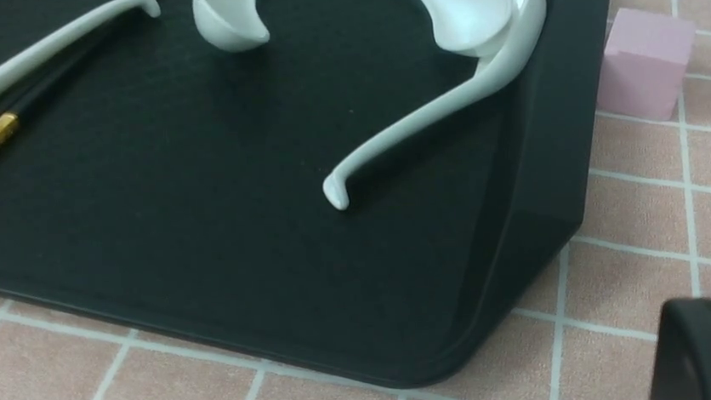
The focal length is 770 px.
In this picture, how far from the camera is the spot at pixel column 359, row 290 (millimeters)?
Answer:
293 millimeters
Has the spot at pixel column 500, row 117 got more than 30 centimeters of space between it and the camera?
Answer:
yes
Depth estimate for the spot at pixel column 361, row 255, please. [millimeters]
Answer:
305 millimeters
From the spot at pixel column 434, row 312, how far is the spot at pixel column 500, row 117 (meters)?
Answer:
0.115 meters
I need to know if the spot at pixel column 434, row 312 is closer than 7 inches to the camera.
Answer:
no
